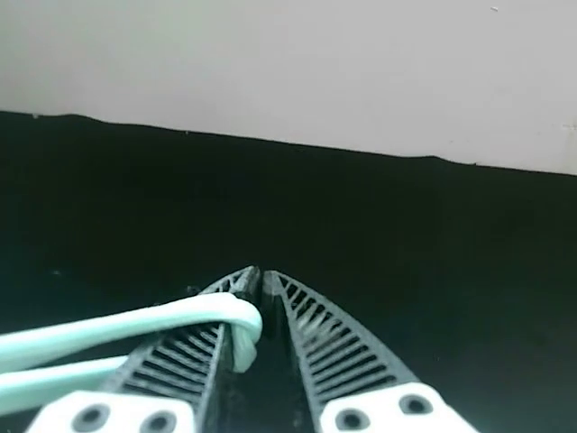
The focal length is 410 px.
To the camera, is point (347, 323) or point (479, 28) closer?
point (347, 323)

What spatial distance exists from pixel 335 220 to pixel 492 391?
0.612ft

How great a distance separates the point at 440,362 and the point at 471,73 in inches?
11.89

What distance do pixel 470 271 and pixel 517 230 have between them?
0.074 metres

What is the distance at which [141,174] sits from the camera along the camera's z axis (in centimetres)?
43.9

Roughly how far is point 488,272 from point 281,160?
9.23 inches

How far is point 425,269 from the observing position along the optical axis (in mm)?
354

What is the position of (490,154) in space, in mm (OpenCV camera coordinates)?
(249, -67, 494)

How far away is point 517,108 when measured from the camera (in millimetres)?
458

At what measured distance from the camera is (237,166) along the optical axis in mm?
451

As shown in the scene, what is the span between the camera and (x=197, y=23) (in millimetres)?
399

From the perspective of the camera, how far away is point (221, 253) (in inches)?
14.50

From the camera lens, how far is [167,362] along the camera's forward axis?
0.093 meters

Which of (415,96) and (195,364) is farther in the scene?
(415,96)

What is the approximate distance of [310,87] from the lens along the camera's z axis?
0.445m

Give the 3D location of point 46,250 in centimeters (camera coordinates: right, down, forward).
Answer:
(-21.5, 3.6, 37.2)

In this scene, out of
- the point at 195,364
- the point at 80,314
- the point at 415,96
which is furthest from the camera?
the point at 415,96

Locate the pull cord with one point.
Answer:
(134,327)
